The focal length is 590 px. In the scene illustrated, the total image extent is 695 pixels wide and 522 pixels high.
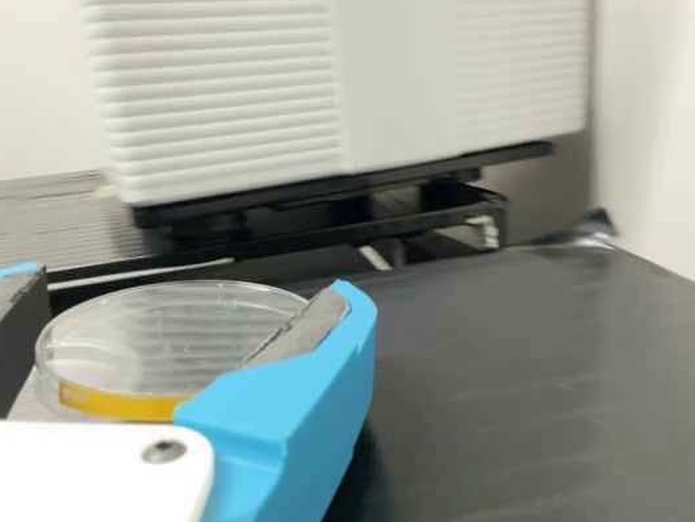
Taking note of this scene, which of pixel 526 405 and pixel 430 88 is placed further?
pixel 430 88

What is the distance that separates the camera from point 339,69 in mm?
320

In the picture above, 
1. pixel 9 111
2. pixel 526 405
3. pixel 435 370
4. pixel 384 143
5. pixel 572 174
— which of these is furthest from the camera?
pixel 9 111

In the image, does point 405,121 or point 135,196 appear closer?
point 135,196

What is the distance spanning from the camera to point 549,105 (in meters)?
0.390

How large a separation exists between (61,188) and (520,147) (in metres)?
0.519

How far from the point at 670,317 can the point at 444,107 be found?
18.9cm

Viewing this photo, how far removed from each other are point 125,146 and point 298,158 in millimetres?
90

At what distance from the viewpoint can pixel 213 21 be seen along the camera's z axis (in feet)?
0.948

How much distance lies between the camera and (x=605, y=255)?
271 millimetres

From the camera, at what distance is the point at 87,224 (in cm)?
47.8

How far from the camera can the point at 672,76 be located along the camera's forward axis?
0.361m

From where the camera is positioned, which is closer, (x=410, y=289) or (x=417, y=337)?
(x=417, y=337)

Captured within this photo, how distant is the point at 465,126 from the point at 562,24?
9.2 centimetres

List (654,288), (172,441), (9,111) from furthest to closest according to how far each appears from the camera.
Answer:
(9,111) → (654,288) → (172,441)

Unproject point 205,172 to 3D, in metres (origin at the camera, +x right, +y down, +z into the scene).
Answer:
(-0.074, -0.046, 0.310)

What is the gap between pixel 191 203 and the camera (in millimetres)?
332

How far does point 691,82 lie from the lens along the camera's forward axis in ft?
1.148

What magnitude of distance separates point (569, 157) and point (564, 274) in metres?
0.230

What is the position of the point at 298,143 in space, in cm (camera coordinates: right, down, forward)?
(-2.7, -6.5, 32.5)

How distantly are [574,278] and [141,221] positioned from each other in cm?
22.9

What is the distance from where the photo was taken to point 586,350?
7.77 inches

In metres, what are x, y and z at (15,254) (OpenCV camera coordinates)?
(-0.226, -0.005, 0.406)
